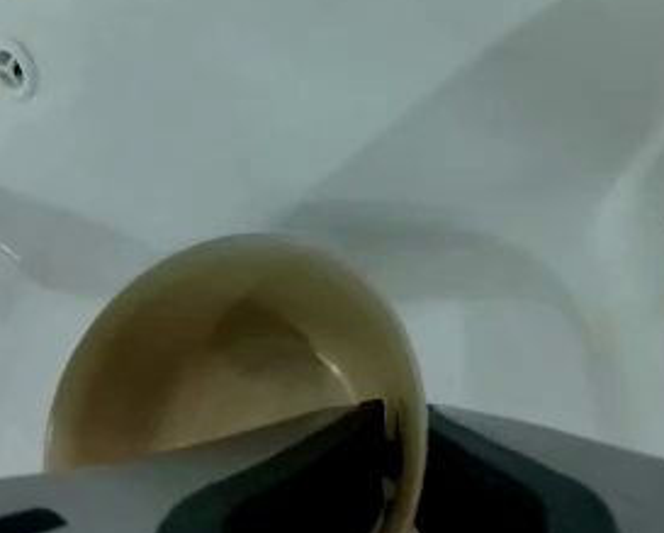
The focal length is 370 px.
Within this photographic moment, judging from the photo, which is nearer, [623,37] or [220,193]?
[623,37]

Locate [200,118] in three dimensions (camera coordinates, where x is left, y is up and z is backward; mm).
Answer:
(43, 47, -111)

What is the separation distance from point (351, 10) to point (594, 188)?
0.279ft

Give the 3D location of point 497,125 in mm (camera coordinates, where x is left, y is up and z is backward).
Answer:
(-44, 38, -88)

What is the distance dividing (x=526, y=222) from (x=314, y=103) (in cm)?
7.2

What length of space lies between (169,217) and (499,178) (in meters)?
0.12

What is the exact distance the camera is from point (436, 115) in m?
0.09

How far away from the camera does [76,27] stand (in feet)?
0.33

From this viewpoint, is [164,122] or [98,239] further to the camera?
[98,239]

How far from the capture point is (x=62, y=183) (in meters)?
0.15

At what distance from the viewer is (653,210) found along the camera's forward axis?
3.31 inches

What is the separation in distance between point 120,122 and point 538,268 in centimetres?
15.2

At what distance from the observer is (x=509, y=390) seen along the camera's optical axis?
0.11m

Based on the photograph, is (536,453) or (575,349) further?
(575,349)

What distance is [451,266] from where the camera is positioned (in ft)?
0.37

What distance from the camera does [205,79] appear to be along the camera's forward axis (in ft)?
0.34

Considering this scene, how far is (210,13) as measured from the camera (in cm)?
8.9

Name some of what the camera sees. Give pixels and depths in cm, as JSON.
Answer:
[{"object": "bowl", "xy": [215, 368], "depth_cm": 14.4}]
